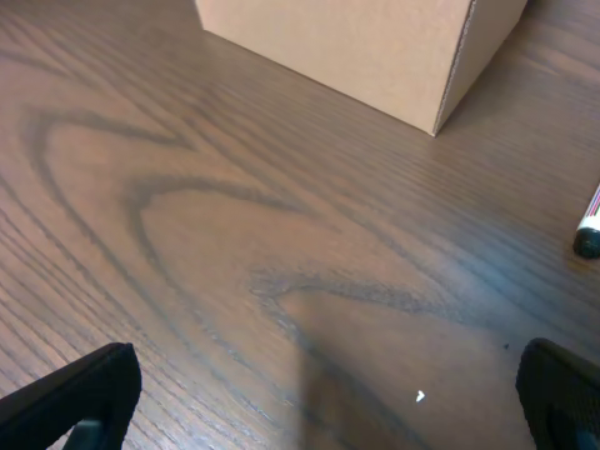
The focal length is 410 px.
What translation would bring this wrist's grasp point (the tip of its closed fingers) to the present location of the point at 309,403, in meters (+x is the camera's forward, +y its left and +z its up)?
(0.079, 0.001, -0.042)

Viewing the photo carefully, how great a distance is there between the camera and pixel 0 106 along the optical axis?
0.279 m

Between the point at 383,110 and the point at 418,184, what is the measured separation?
0.057 metres

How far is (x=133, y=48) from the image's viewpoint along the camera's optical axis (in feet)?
0.982

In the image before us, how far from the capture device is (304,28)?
0.237 metres

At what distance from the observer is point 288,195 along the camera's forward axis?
226 millimetres

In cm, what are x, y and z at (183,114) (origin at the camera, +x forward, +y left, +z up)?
(26.3, 7.4, 7.1)

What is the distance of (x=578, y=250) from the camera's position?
192mm

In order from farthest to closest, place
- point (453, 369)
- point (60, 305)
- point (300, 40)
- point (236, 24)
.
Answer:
point (236, 24), point (300, 40), point (60, 305), point (453, 369)

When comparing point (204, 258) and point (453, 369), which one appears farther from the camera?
point (204, 258)

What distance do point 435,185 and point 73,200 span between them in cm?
20.4

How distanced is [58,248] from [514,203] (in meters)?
0.245

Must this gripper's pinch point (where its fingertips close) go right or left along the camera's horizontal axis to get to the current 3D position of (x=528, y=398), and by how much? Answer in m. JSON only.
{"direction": "right", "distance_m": 0.046}

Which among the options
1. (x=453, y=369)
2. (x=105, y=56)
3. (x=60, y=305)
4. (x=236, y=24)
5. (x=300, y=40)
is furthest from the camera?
(x=105, y=56)

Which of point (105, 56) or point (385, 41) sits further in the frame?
point (105, 56)

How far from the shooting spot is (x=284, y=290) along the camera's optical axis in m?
0.199

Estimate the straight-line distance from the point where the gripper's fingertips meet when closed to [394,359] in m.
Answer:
0.095

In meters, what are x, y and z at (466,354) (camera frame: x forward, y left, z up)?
(0.177, -0.075, -0.058)

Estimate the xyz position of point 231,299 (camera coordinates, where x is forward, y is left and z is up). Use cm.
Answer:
(20.0, 3.3, -3.6)

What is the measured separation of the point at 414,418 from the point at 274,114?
0.611 ft

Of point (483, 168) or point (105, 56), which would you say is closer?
point (483, 168)

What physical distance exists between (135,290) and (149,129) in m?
0.107

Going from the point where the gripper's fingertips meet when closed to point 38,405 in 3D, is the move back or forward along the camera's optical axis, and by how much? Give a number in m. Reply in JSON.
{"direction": "back", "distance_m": 0.028}

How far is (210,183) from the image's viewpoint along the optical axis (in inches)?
9.23

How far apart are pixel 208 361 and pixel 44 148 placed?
175mm

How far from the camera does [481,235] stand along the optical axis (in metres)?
0.204

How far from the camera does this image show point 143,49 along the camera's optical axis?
0.298 metres
